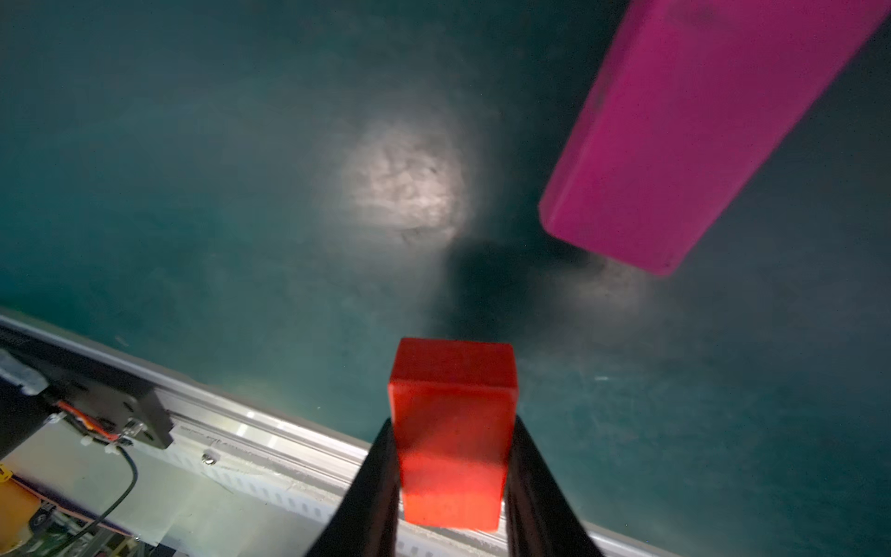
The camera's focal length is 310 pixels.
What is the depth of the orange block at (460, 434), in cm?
7.9
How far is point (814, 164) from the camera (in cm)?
6.5
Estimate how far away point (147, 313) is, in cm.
15.3
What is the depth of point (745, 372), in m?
0.093
